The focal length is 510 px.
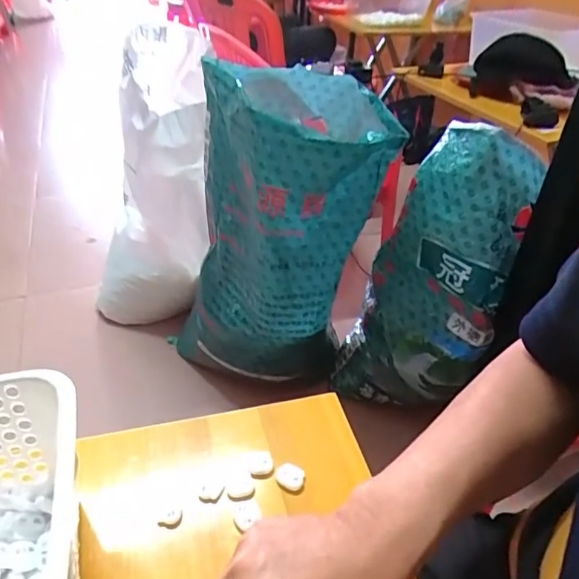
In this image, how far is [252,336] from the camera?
3.130ft

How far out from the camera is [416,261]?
2.969ft

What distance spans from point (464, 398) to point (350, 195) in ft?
1.630

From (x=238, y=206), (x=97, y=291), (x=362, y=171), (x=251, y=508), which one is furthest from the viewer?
(x=97, y=291)

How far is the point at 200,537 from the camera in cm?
36.7

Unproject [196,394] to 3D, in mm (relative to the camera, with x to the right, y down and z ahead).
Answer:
(-212, 239, 1151)

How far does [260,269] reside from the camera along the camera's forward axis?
85.9 centimetres

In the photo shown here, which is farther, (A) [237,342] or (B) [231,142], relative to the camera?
(A) [237,342]

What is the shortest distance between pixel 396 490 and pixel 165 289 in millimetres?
943

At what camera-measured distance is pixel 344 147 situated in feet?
2.394

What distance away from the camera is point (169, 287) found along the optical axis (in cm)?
117.0

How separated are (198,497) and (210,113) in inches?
26.06

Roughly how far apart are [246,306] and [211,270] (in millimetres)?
116

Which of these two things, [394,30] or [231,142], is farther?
[394,30]

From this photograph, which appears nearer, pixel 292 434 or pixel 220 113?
pixel 292 434

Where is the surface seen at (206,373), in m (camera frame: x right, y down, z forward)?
(-0.183, 0.185, 1.120)

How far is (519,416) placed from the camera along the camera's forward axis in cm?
35.0

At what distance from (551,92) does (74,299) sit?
122.1 centimetres

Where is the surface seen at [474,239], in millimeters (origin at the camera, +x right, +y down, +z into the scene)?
(294, -80, 802)

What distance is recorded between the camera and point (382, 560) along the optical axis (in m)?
0.278

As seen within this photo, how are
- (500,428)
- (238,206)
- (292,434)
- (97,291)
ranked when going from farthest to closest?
(97,291) > (238,206) > (292,434) > (500,428)

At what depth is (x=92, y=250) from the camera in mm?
1600

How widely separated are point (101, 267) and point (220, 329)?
28.68 inches
